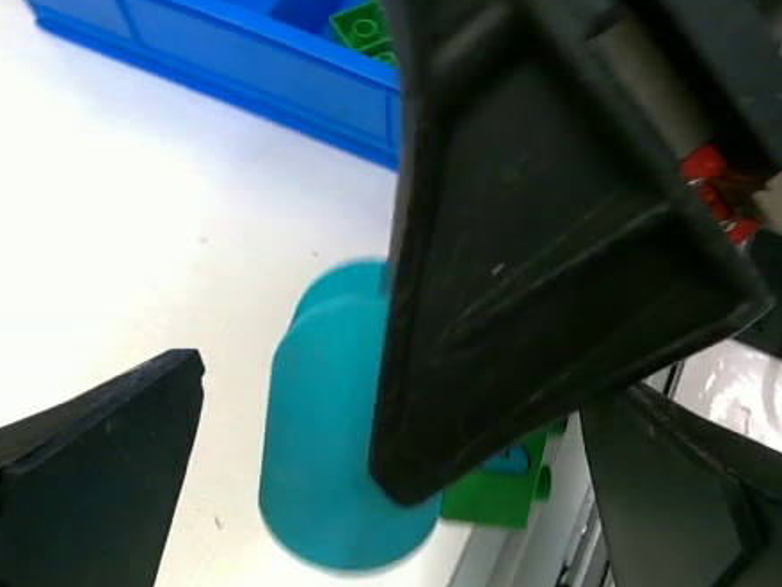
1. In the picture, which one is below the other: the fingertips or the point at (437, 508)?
the point at (437, 508)
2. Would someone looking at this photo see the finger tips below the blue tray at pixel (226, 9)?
yes
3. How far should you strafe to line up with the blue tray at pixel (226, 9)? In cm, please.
8.7 to the left
